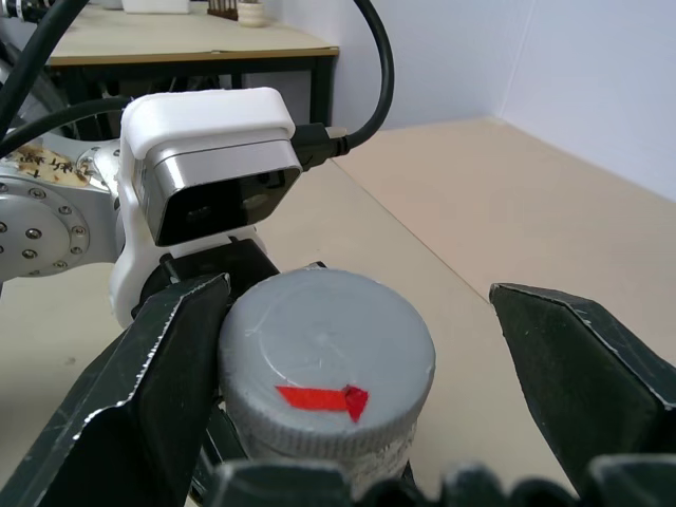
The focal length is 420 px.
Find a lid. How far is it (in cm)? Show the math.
Pixel: (327, 354)
Edge pixels: (220, 339), (423, 404)
Size in the image = √((423 - 220)² + (404 - 339)²) = 213 px
True size ≈ 4.2 cm
Depth = focal length × true size / size in the image = 420 × 4.2 / 213 = 8.3 cm
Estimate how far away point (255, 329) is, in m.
0.09
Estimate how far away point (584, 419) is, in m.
0.07
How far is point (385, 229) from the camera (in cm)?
46.4
